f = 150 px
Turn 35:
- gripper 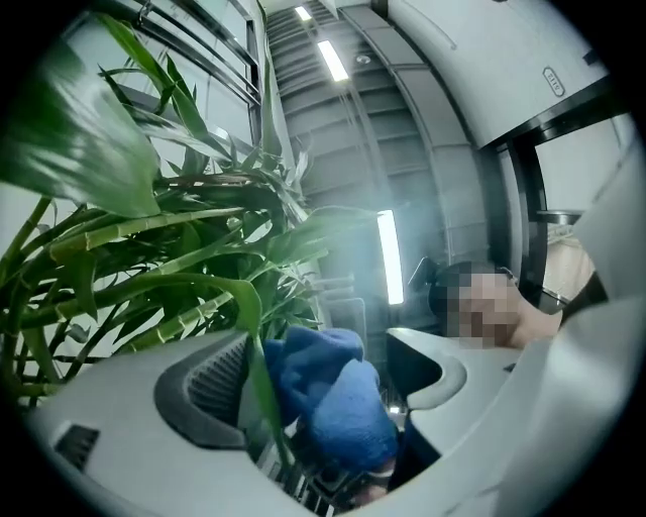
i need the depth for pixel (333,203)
2.14 m

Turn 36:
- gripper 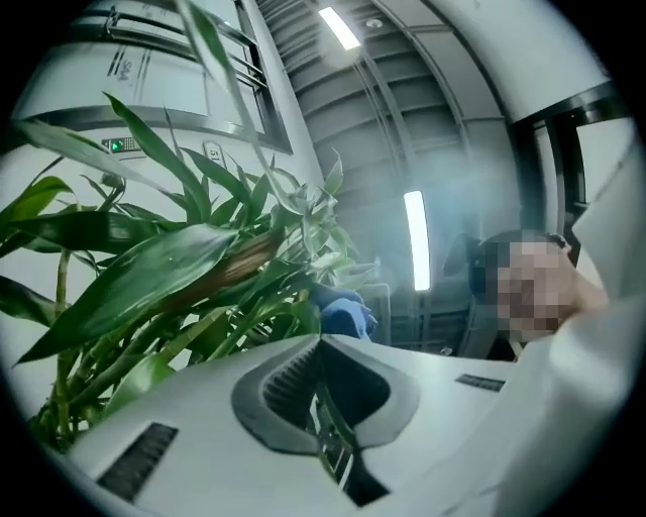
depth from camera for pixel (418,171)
1.53 m

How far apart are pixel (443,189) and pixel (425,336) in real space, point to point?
2.48 m

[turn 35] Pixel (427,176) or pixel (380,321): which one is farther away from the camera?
Pixel (380,321)

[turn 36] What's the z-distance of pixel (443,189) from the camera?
1.52 m

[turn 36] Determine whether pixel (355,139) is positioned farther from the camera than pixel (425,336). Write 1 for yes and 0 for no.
0

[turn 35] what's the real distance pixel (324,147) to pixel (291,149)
0.52 m

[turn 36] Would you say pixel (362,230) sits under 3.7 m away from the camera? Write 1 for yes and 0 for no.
1

